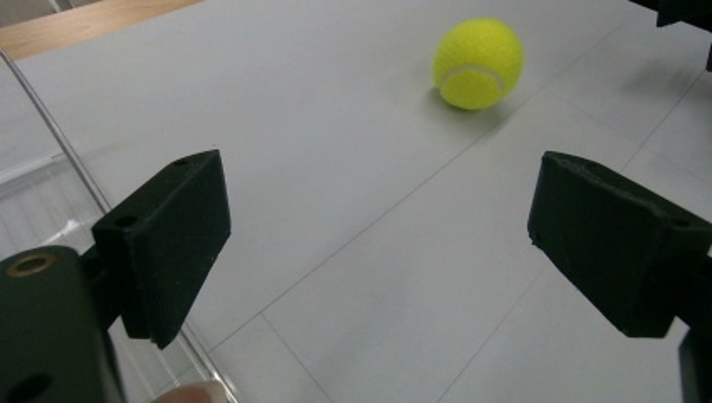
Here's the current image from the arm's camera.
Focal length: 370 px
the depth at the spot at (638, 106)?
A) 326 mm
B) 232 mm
A
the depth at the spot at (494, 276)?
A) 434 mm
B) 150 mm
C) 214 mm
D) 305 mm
C
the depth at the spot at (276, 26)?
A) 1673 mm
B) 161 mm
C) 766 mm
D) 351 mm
D
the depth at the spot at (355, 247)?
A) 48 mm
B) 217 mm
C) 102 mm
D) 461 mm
B
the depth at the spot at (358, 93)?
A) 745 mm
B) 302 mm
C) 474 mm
B
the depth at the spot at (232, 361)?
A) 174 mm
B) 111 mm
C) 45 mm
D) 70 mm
A
